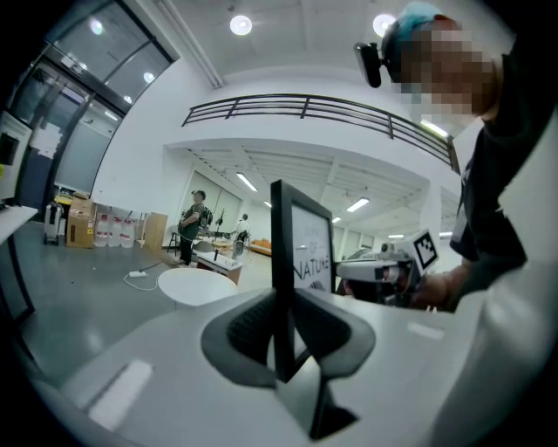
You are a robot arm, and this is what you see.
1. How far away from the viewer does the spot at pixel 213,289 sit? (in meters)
It's roughly 0.779 meters from the lens.
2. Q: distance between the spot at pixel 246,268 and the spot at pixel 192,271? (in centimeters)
Roughly 346.6 centimeters.
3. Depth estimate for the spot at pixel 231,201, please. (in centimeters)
The spot at pixel 231,201 sits about 605.3 centimeters away.
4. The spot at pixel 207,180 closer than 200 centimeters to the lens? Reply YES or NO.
NO
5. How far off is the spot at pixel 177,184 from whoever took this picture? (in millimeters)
3075 millimeters, roughly.
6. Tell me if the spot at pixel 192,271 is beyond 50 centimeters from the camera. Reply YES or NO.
YES
